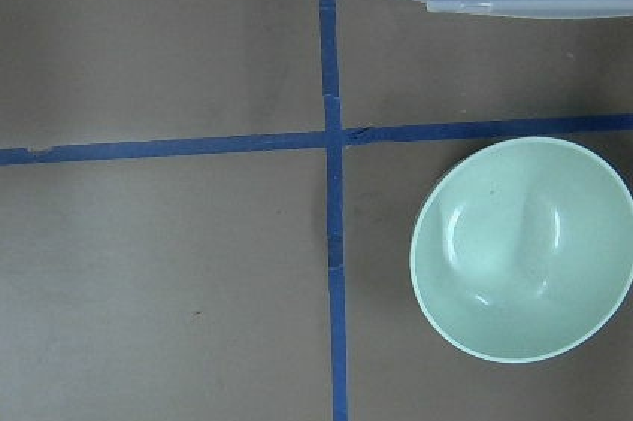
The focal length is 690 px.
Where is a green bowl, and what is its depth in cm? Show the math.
Position in the image: (524, 242)
Edges: (524, 138), (524, 362)
Apparent size = 362 - 138 = 224 px
True size ≈ 13.3 cm
Distance from the camera = focal length × true size / apparent size = 690 × 13.3 / 224 = 41.0 cm
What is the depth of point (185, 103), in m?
0.43
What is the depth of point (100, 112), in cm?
42.7
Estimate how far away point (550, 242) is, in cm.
45.0
